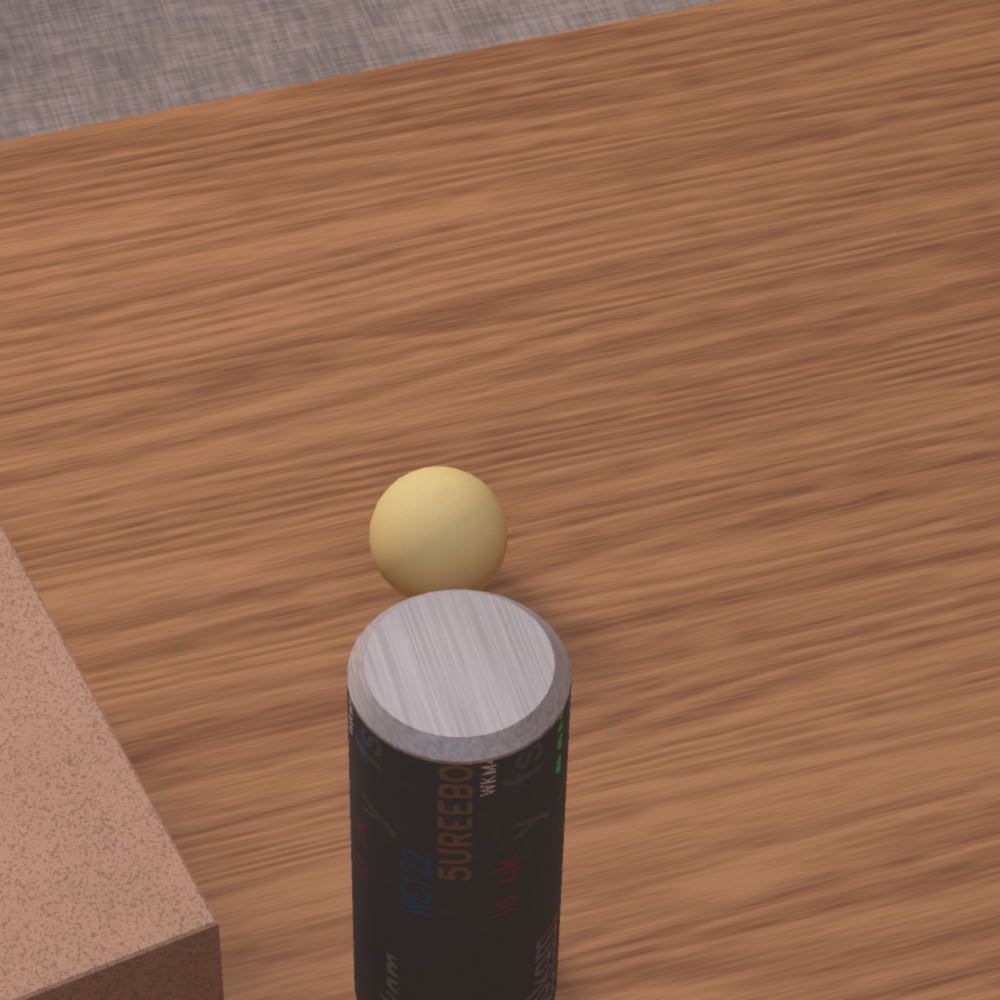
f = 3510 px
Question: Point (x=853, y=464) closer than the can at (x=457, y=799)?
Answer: No

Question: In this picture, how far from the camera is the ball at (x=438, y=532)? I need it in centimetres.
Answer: 98.8 centimeters

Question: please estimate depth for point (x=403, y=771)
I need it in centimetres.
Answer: 81.9 centimeters

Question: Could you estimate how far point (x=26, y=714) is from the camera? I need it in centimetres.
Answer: 89.8 centimeters

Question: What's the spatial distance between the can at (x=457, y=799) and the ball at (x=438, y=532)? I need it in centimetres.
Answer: 17.7 centimeters

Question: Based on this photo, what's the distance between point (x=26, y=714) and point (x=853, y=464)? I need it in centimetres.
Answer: 28.5 centimeters

